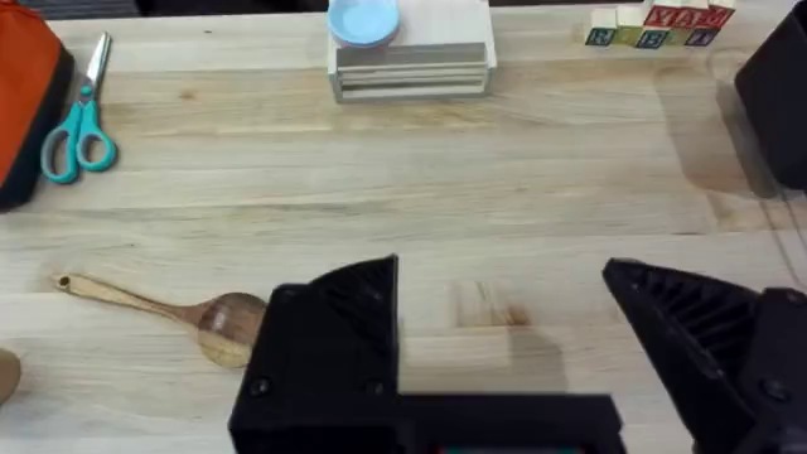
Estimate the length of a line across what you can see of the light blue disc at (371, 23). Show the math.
Real size ≈ 7.8 cm
Endpoints: (328, 23), (399, 23)
Size in the image = 399 - 328 = 71 px
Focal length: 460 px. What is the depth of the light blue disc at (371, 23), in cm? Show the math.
Depth = focal length · real size / size in the image = 460 · 7.8 / 71 = 50.5 cm
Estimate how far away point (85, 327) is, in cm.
45.9
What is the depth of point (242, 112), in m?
0.544
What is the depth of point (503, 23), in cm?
58.4
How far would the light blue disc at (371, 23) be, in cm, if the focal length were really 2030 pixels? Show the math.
Depth = focal length · real size / size in the image = 2030 · 7.8 / 71 = 223.0 cm
